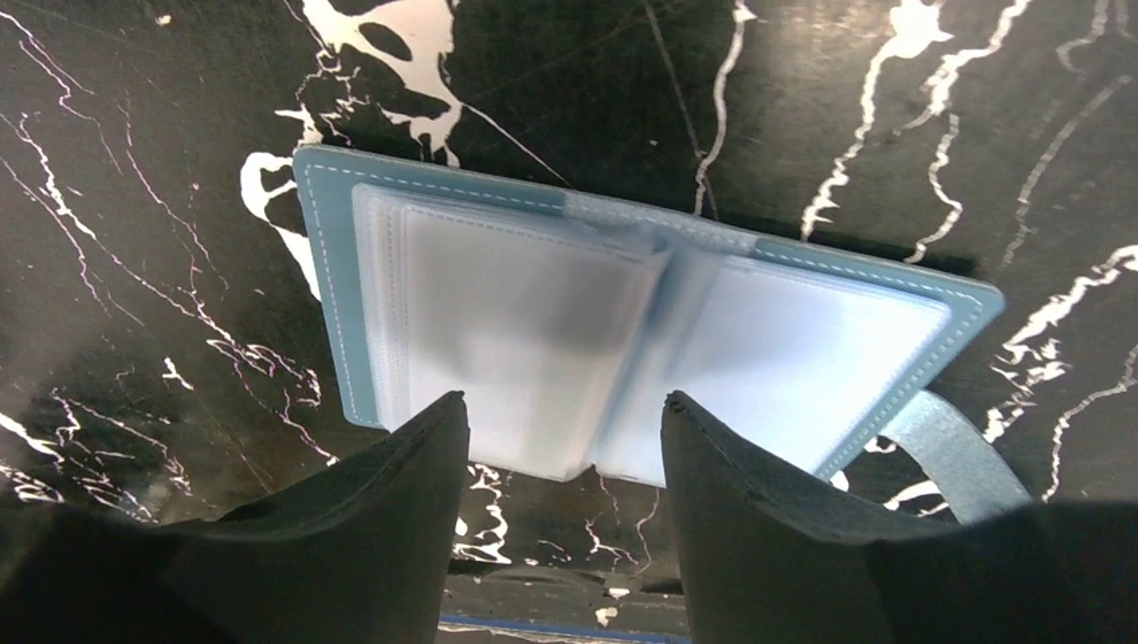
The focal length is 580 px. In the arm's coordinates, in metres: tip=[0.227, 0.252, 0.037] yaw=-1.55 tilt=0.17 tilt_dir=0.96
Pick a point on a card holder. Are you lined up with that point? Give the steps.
Card holder: pixel (566, 302)
Where the gripper would land: (568, 370)
Offset right in the picture ≈ -0.001 m
Offset up in the picture ≈ 0.023 m
Picture right, in the arm's axes = (cos(yaw), sin(yaw)) = (cos(-1.55), sin(-1.55)) = (0.021, -1.000)
Picture up, in the arm's axes = (-sin(yaw), cos(yaw)) = (1.000, 0.021)
Move = offset right × picture right + offset up × picture up = -0.001 × (0.021, -1.000) + 0.023 × (1.000, 0.021) = (0.023, 0.001) m
Goal = tip + move = (0.227, 0.252) + (0.023, 0.001) = (0.250, 0.253) m
Length of the move = √(0.023² + 0.001²) = 0.023 m
Lined up (within 0.02 m)? 0.023 ≥ 0.02, so no
